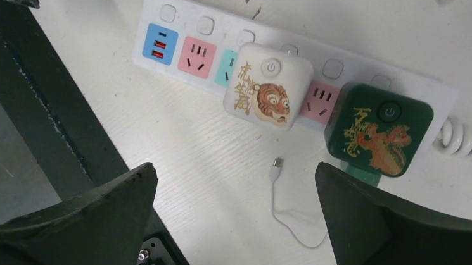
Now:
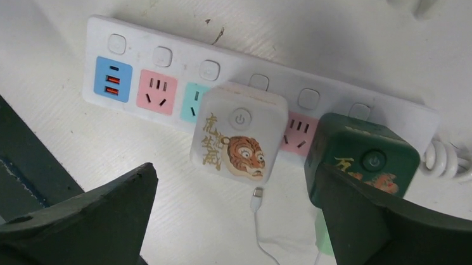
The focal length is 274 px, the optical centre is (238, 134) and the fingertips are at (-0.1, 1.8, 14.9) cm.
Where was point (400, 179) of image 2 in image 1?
[414, 132]
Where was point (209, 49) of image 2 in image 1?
[247, 21]
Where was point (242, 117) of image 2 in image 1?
[273, 65]
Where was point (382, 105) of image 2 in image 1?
[401, 79]
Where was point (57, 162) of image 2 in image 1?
[98, 122]
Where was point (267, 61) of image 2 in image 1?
[297, 34]
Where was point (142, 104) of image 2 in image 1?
[183, 67]
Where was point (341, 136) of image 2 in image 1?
[359, 88]
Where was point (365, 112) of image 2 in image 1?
[386, 83]
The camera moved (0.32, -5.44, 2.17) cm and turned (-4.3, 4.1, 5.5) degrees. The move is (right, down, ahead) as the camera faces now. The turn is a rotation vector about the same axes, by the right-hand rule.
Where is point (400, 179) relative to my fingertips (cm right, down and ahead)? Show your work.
Same point in image 1: (414, 132)
Lens distortion: small
Corrected for the turn = (414, 132) rotated by (4.3, -4.1, -5.5) degrees = (386, 97)
Parallax in y = 97 - 179 = -82 px
Pixels from centre = 97 - 134 = -37 px
Depth = (focal length * move down - pixels from centre * move ahead) / parallax = (274 * (-5.44) - (-37) * 2.17) / (-82) = (-1490.56 - (-80.29)) / (-82) = -1410.27 / (-82) = 17.2 cm
Right of the camera ≈ 10.3 cm
Down from the camera ≈ 2.9 cm
From the fingertips = (right, down, depth) - fingertips = (10.3, 2.9, 17.2) - (-0.1, 1.8, 14.9) = (10.4, 1.1, 2.3) cm
If I closed now, would that point be between the fingertips? no
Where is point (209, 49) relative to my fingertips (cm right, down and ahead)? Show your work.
Same point in image 1: (247, 21)
Lens distortion: small
Corrected for the turn = (247, 21) rotated by (4.3, -4.1, -5.5) degrees = (215, -3)
Parallax in y = -3 - 49 = -52 px
Pixels from centre = -3 - 134 = -137 px
Depth = (focal length * move down - pixels from centre * move ahead) / parallax = (274 * (-5.44) - (-137) * 2.17) / (-52) = (-1490.56 - (-297.29)) / (-52) = -1193.27 / (-52) = 22.9 cm
Right of the camera = (x - centre x) * depth / focal length = (209 - 238) * 22.9 / 274 = -2.4 cm
Down from the camera = (y - centre y) * depth / focal length = (49 - 134) * 22.9 / 274 = -7.1 cm
From the fingertips = (right, down, depth) - fingertips = (-2.4, -7.1, 22.9) - (-0.1, 1.8, 14.9) = (-2.3, -8.9, 8.0) cm
If I closed now, would that point be between the fingertips? no
